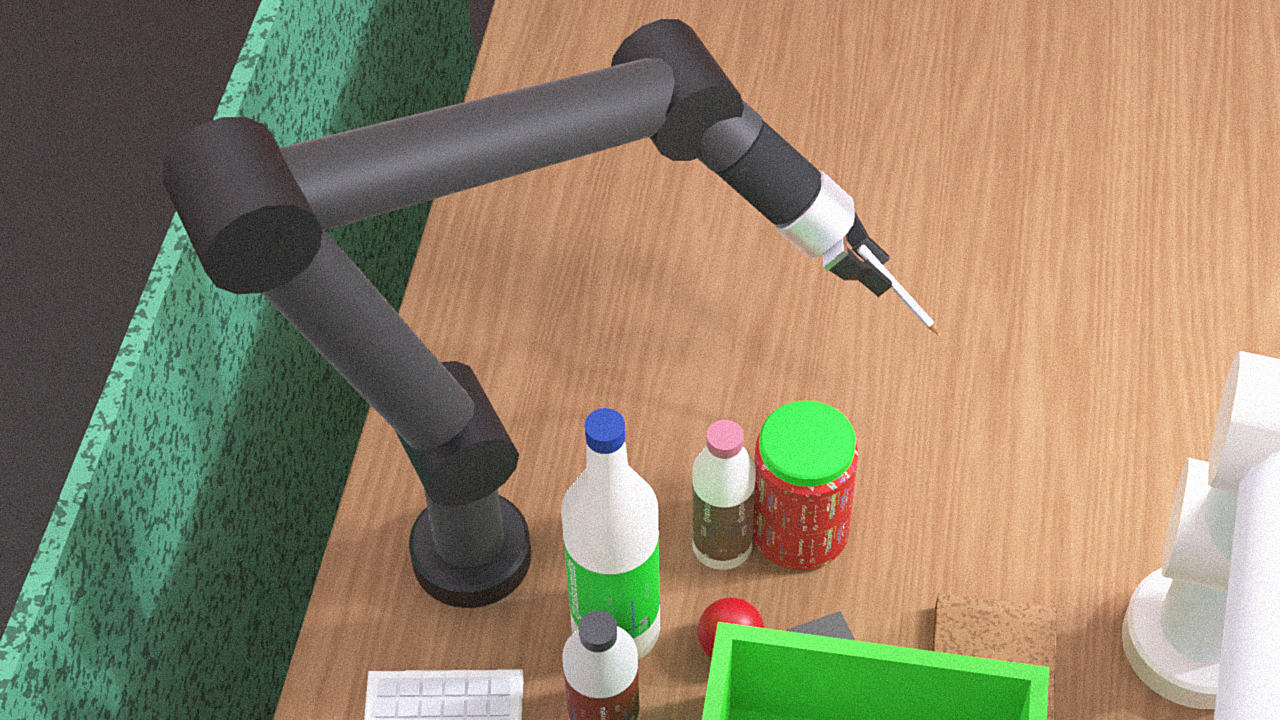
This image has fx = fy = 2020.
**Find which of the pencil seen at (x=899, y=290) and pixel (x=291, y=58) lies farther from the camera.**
pixel (x=291, y=58)

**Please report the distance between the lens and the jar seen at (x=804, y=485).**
1.66m

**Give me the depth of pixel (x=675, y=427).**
1.86m

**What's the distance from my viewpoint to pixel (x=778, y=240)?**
2.00m

